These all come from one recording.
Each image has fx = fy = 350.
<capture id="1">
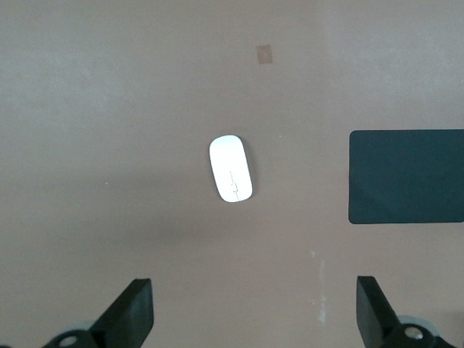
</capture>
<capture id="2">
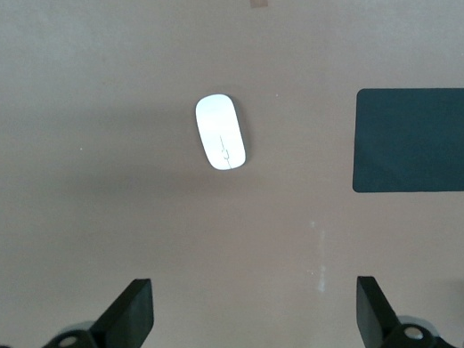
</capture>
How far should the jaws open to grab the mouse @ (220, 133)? 2.3 inches
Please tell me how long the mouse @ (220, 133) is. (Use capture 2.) 4.4 inches
